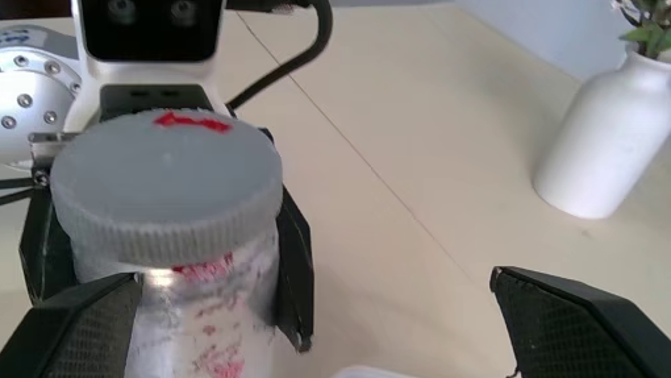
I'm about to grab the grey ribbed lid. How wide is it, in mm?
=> 48 mm.
